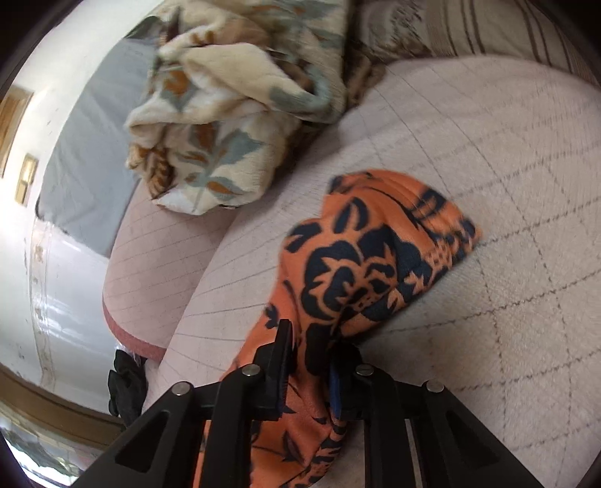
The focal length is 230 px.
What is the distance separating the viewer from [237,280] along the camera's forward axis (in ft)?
0.825

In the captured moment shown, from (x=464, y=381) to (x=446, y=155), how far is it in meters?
0.125

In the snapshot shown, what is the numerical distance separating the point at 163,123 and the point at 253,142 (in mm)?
121

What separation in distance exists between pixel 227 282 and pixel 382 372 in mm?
237

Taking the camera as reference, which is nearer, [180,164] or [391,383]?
[391,383]

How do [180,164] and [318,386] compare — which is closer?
[318,386]

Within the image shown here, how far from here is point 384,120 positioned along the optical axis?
16.7 centimetres

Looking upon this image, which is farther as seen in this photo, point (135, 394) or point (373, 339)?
point (135, 394)

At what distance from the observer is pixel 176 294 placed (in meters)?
0.400

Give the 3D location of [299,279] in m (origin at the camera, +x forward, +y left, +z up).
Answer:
(0.099, 0.002, -0.007)

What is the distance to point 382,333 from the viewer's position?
0.107m

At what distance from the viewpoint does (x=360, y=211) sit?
97 mm

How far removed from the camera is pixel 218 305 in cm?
27.1

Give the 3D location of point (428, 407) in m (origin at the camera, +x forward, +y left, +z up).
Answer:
(0.055, -0.039, -0.045)

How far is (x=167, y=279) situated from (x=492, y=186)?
0.474 m

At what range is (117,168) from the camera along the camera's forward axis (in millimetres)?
369

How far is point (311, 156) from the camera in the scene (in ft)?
0.773
